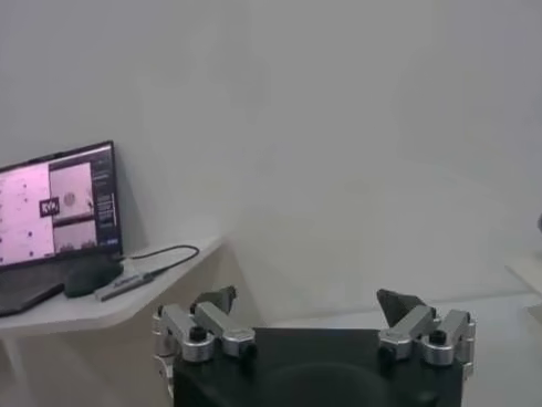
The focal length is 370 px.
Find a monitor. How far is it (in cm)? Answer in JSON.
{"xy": [52, 194], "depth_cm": 83.9}
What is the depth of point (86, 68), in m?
0.818
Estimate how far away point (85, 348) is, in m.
0.917
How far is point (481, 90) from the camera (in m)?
0.645
